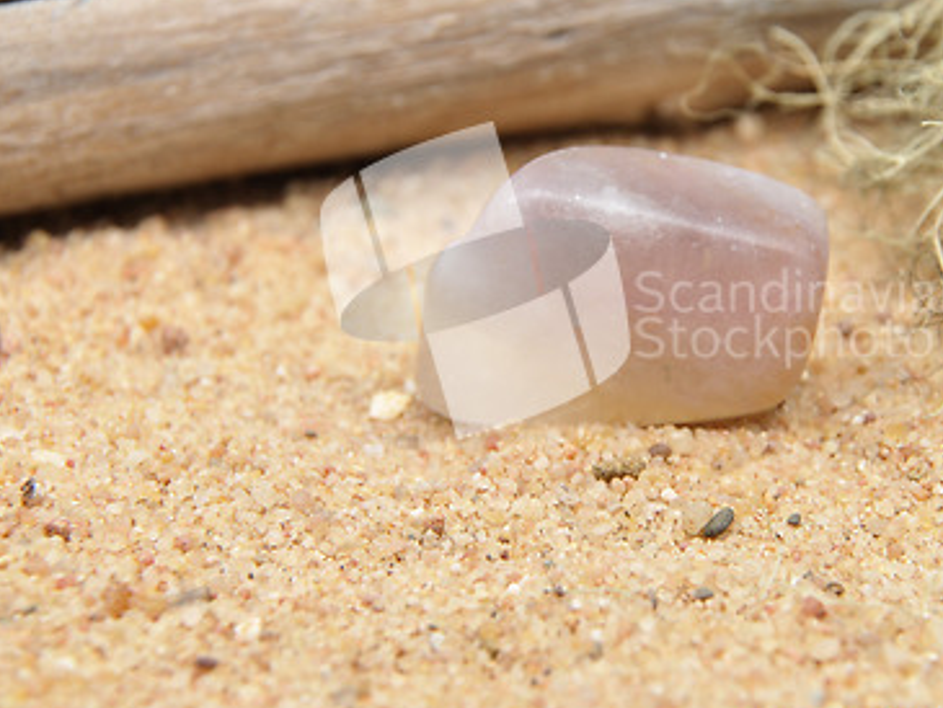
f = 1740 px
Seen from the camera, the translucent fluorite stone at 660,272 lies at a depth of 0.101 m.
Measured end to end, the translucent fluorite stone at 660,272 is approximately 0.023 m.
